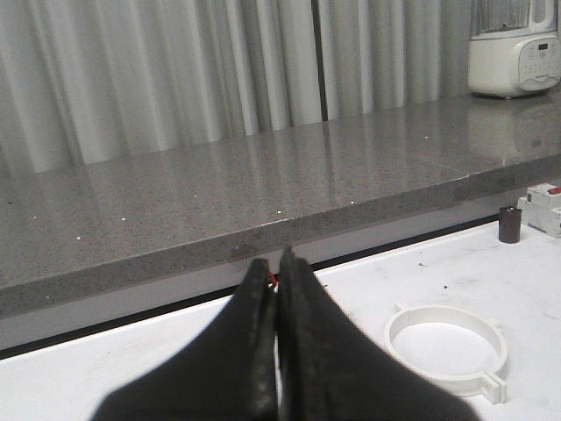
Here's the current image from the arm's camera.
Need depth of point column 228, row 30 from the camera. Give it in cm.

about 115.0 centimeters

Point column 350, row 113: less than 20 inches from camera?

nope

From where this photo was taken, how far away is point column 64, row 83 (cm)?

about 106.9 centimeters

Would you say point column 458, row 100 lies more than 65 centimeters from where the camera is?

yep

